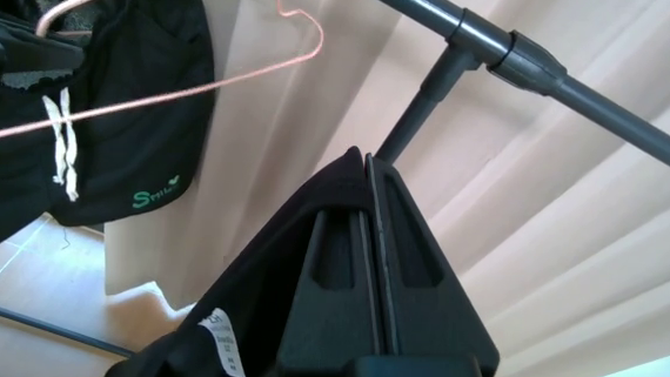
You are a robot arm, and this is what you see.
[request] Is the separation between the spot at (152, 199) and the camera under 1.6 m?
[reply] yes
[request] Is the separation between the spot at (69, 289) and the camera under 0.43 m?
[reply] no
[request] Is the separation between the spot at (38, 253) and the camera under 0.5 m?
[reply] no
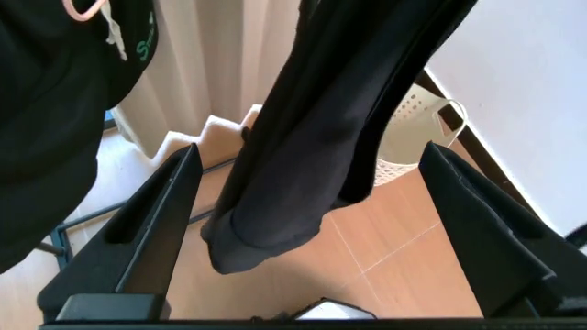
[request] Is the separation between the spot at (565, 93) and the camera under 0.44 m?
[reply] no
[request] Is the separation between the spot at (104, 157) and the camera under 2 m?
[reply] yes
[request] Is the separation between the spot at (422, 199) and the camera under 0.62 m?
[reply] no
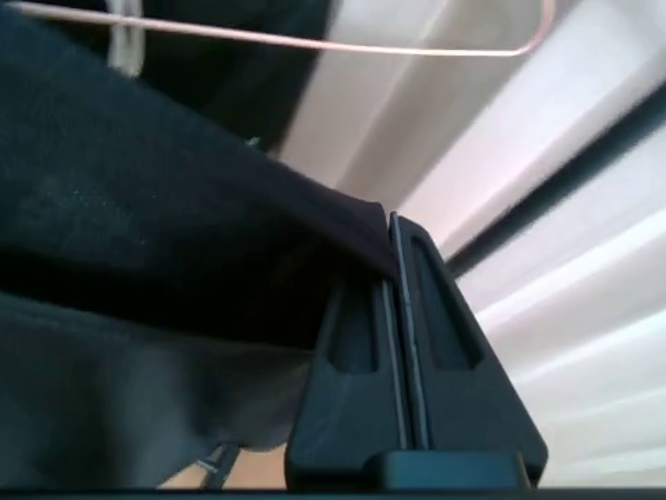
[request] Is the separation between the spot at (466, 88) and the camera under 0.3 m?
[reply] no
[request] Is the separation between the spot at (629, 170) and the camera under 0.3 m?
[reply] no
[request] Is the separation between the spot at (484, 310) and the camera under 1 m?
[reply] yes
